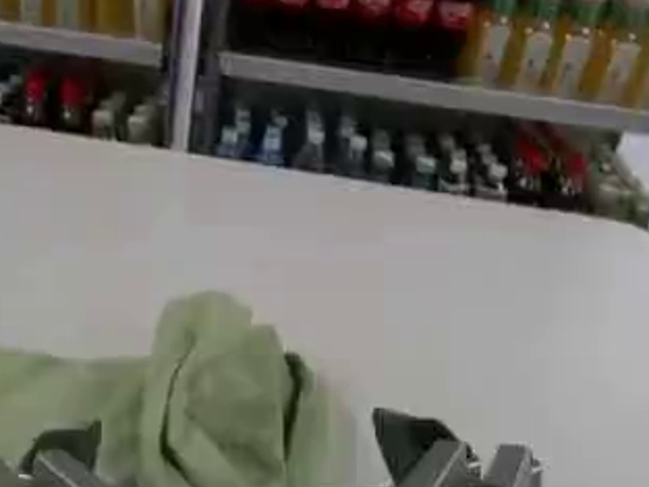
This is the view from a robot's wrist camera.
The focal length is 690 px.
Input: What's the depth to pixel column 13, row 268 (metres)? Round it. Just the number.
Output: 0.4
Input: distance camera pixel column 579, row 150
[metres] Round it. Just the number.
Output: 1.5
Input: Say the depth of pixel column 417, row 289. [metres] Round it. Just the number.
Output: 0.5
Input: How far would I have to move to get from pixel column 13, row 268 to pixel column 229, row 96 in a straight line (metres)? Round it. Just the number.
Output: 1.1
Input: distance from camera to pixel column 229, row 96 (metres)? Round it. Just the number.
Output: 1.5
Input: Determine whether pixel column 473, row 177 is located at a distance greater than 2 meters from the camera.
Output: Nope.
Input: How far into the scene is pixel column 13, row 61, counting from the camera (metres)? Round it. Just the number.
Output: 1.5
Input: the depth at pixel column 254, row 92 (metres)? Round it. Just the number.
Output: 1.5
